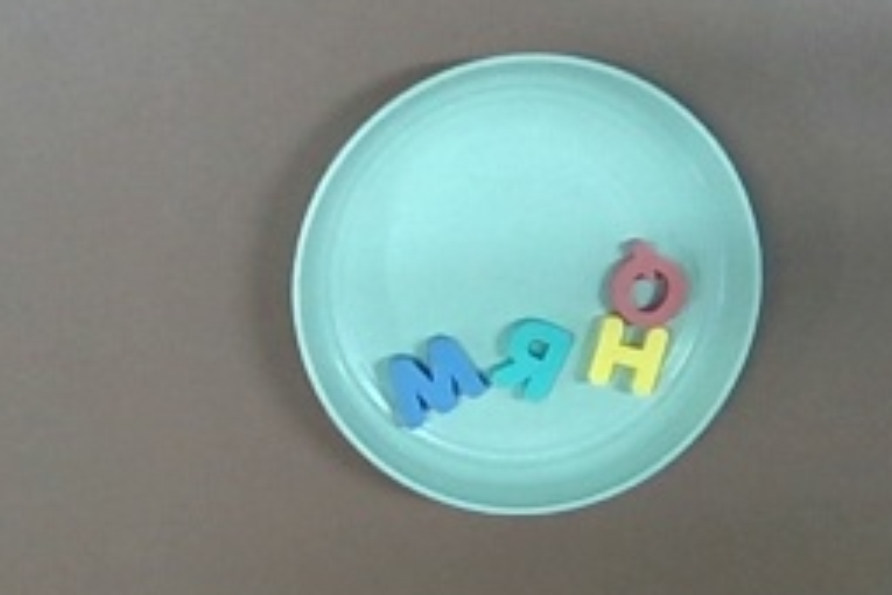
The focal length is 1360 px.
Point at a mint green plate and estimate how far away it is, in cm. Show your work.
Position in the image: (491, 190)
Edges: (295, 283), (760, 283)
Span in pixels = 760 − 295 = 465 px
True span ≈ 19.9 cm
Depth = focal length × true span ÷ span in pixels = 1360 × 19.9 ÷ 465 = 58.2 cm
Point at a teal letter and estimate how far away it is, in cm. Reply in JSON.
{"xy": [540, 348], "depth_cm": 59.5}
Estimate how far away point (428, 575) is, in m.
0.620
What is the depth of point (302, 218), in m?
0.588
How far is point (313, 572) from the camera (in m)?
0.616
